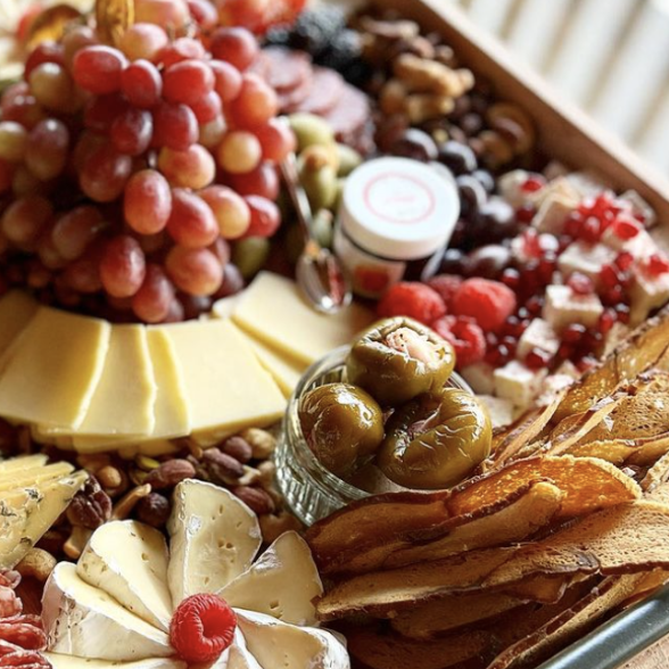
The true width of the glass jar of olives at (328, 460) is 6.9 cm.
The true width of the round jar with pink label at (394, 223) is 4.5 cm.
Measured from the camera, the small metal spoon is 62.5 cm away.
